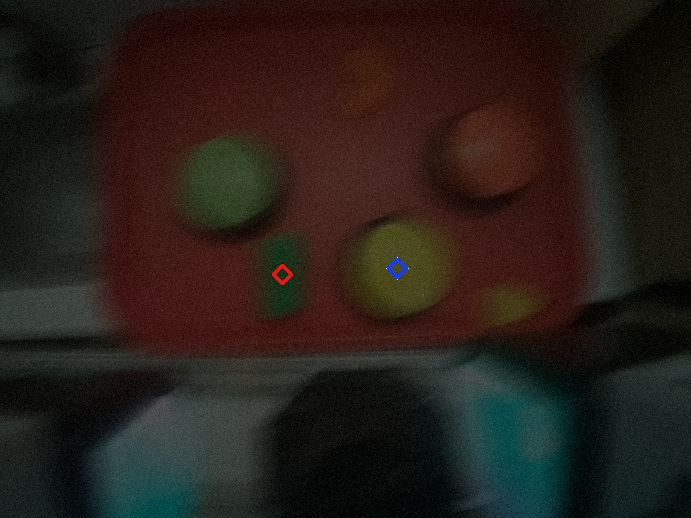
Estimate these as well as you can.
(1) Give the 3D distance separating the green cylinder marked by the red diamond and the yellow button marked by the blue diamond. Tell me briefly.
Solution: 0.090 m
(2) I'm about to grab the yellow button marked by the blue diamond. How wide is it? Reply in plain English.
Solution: The yellow button marked by the blue diamond: about 0.074 m.
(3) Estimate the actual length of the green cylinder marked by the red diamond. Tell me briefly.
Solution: Estimated 0.063 m.
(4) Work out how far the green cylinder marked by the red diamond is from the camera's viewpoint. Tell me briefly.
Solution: Estimated at 0.280 m.
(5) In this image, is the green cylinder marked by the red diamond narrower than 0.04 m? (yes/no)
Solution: yes
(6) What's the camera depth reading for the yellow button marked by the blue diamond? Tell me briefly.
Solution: Close to 0.273 m.
